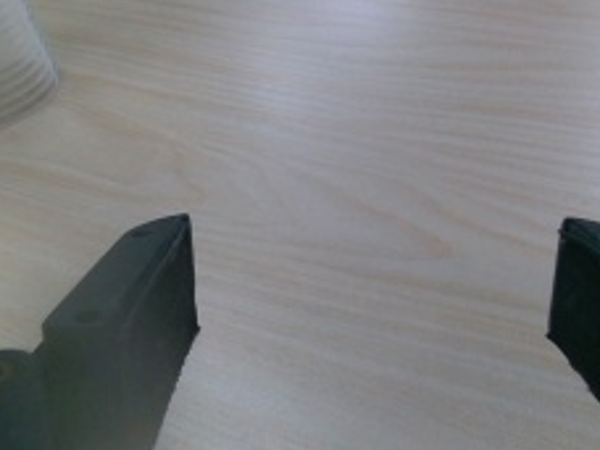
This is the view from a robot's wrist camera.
(1) Tell me how far it is between the point at [364, 53] and the point at [180, 277]. Give it in inches. Answer in JSON.
Solution: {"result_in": 8.3}
(2) Estimate the real-world distance between the point at [203, 322] and the point at [153, 309]. Give it in inches. Answer in JSON.
Solution: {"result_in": 3.9}
(3) How far from the camera would you say the point at [364, 53] is? Give it in inches. Answer in JSON.
Solution: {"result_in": 11.0}
(4) Which is nearer in depth, the point at [564, 388] or the point at [43, 230]? Answer in JSON.
Solution: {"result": "point at [564, 388]"}
(5) Depth reading at the point at [180, 277]? Give it in inches. Answer in JSON.
Solution: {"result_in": 3.8}
